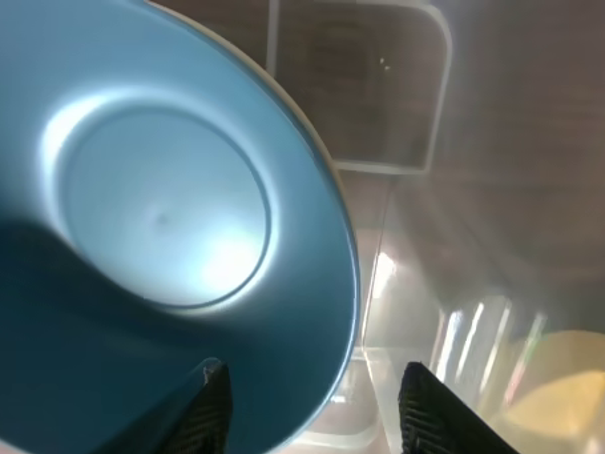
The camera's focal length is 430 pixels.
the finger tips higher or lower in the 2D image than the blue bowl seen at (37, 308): lower
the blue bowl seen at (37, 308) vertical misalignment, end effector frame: down: 3.3 centimeters
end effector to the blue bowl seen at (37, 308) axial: 8.2 centimeters
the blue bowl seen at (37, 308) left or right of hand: left
